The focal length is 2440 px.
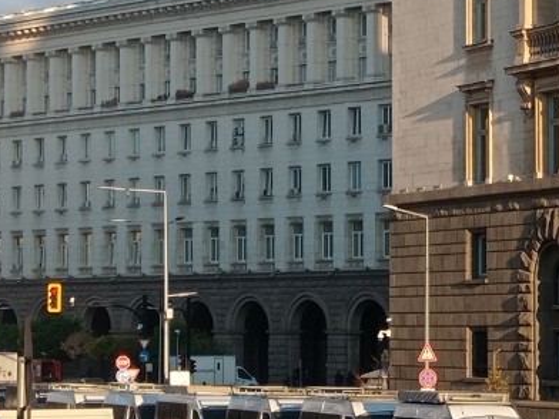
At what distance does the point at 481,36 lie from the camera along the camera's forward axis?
6811cm

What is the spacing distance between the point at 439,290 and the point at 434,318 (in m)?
0.87

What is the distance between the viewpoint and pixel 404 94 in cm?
7184

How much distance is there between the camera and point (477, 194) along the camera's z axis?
222 feet

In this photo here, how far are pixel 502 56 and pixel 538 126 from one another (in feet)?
9.32

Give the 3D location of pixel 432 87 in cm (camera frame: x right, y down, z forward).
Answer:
(442, -352, 7022)

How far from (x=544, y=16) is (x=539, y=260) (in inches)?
259

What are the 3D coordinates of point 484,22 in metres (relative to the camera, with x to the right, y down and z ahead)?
(5.72, -5.25, 67.98)

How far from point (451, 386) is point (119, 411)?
951 centimetres

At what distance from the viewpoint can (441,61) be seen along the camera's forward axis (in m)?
69.8

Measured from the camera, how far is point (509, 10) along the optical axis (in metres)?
66.4

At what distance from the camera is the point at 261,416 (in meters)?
59.6

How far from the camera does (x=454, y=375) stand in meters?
69.1

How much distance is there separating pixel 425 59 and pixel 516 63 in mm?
5512

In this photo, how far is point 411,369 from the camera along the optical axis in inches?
2810

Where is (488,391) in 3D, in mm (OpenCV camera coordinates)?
(5620, 4902, 65482)

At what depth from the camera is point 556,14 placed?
65.0m

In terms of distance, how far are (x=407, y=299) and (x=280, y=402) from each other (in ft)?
42.3
